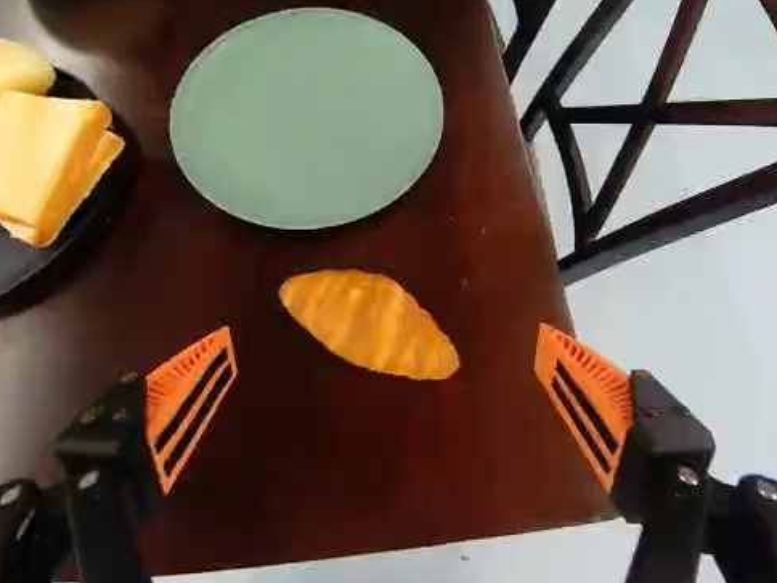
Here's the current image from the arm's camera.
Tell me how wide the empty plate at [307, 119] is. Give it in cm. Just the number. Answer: 25.1
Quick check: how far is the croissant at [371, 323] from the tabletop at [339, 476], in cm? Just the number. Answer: 11.0
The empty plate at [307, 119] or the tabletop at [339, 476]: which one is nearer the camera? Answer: tabletop
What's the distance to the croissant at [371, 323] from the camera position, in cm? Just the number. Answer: 26.3
